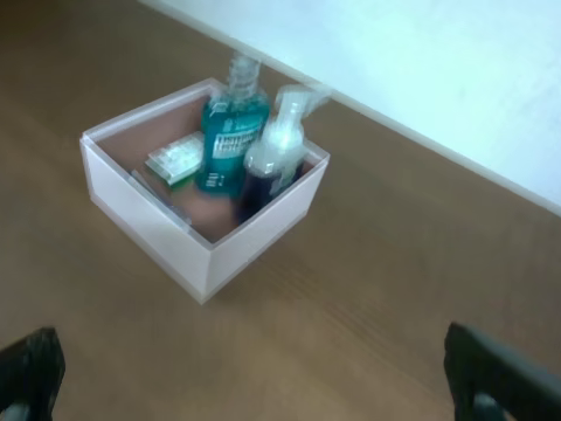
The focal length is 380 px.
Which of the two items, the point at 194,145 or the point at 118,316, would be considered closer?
the point at 118,316

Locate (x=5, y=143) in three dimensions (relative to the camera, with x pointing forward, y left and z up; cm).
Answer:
(46.2, 36.1, 8.8)

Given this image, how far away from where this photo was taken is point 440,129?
67.4 centimetres

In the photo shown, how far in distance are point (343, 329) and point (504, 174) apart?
43.6 cm

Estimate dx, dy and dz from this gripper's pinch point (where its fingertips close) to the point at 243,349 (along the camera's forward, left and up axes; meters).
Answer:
(0.272, 0.027, -0.100)

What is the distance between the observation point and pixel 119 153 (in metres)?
0.428

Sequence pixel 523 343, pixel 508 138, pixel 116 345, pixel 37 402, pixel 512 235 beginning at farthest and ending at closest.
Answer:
1. pixel 508 138
2. pixel 512 235
3. pixel 523 343
4. pixel 116 345
5. pixel 37 402

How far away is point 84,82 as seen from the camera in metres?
0.583

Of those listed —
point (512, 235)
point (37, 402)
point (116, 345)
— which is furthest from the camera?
point (512, 235)

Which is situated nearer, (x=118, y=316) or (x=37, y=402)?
(x=37, y=402)

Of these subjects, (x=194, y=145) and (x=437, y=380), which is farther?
(x=194, y=145)

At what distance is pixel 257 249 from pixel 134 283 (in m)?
0.136

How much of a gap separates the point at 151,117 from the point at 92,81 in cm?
24.2

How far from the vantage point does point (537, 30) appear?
0.544 metres

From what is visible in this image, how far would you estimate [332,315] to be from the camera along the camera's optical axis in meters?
0.416

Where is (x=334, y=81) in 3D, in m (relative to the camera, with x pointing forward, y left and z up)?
(0.722, -0.100, 0.243)

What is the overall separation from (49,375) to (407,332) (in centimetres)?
40.0

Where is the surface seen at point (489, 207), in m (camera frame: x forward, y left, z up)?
(0.609, -0.317, 0.005)

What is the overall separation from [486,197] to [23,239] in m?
0.646

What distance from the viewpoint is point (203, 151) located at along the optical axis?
0.433m

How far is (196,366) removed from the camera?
1.131 ft

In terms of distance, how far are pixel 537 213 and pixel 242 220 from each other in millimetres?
474

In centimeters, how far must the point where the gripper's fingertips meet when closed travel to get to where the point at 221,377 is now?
28.0

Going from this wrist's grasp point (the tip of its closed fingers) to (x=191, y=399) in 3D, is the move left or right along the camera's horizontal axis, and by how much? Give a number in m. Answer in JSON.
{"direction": "left", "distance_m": 0.069}

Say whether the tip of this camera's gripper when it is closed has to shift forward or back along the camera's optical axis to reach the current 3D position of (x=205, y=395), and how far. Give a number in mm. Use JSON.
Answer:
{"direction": "forward", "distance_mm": 236}

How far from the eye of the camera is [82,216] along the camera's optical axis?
16.53 inches

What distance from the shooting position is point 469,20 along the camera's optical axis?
1.878 feet
